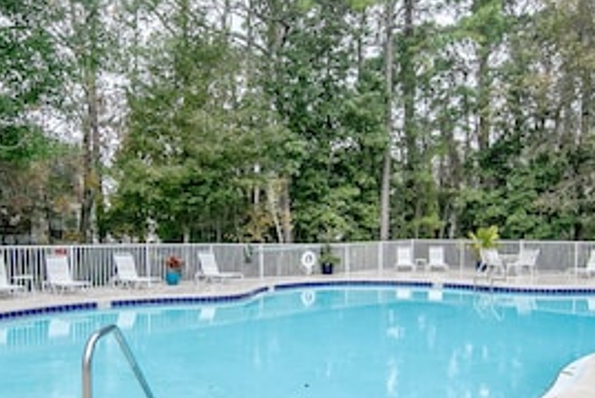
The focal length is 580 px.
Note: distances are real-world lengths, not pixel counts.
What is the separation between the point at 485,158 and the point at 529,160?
4.66 ft

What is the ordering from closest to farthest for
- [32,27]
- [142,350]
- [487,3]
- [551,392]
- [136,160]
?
[551,392] → [142,350] → [32,27] → [136,160] → [487,3]

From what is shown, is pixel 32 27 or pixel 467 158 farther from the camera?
pixel 467 158

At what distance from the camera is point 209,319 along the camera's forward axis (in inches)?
395

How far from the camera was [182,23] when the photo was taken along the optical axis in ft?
50.5

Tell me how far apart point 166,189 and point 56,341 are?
263 inches

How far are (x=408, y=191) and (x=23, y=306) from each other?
12355 mm

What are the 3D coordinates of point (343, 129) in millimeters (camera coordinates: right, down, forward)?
(1419, -2026, 17218)

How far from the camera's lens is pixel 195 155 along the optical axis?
14.4 m

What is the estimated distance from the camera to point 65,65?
12.1 meters

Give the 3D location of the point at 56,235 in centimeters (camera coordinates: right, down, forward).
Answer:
(-729, 115, 1825)

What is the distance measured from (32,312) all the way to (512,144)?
14.0 metres

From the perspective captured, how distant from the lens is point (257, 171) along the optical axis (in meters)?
15.3

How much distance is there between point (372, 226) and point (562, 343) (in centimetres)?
934

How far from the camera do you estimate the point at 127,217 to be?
52.9ft

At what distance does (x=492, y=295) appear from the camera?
12.4 meters

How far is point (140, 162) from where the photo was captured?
46.2 ft

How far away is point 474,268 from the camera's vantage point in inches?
610

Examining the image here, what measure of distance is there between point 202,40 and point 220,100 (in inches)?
67.2

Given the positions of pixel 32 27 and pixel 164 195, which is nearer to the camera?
pixel 32 27

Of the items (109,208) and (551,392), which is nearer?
(551,392)

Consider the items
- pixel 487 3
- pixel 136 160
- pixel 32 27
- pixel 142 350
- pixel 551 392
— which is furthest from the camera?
pixel 487 3

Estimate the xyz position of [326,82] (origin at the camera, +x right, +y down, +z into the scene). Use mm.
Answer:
(913, -3439, 17524)
